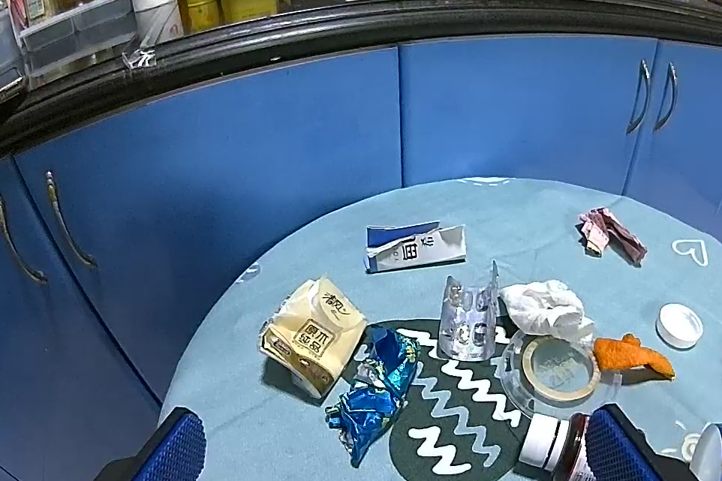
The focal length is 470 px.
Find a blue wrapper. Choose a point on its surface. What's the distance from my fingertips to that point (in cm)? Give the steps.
Where the fingertips would meet: pixel (392, 409), depth: about 13.1 cm
Blue wrapper: pixel (364, 413), depth: about 26.9 cm
Ahead = object depth - fingertip depth = 26.9 - 13.1 = 13.8 cm
Right of the fingertips: about -1.7 cm
Down from the fingertips: about 3.9 cm
Total distance = sqrt(ahead^2 + right^2 + down^2) = sqrt(13.8^2 + (-1.7)^2 + 3.9^2) = 14.4 cm
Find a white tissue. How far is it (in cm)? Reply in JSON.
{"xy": [547, 308], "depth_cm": 30.5}
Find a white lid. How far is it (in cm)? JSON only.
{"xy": [547, 433], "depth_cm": 23.8}
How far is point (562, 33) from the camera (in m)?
0.44
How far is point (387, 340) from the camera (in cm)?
30.5
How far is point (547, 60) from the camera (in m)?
0.45
